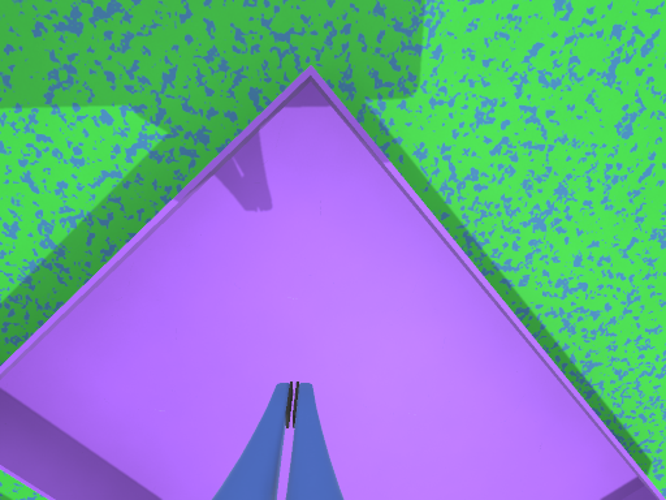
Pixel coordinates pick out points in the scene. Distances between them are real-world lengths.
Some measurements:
point 185,328 / point 383,345 distance: 9.3 centimetres.
range to the tray at 302,307: 18.4 centimetres.
the tray at 302,307 ↔ point 228,371 distance: 4.9 centimetres.
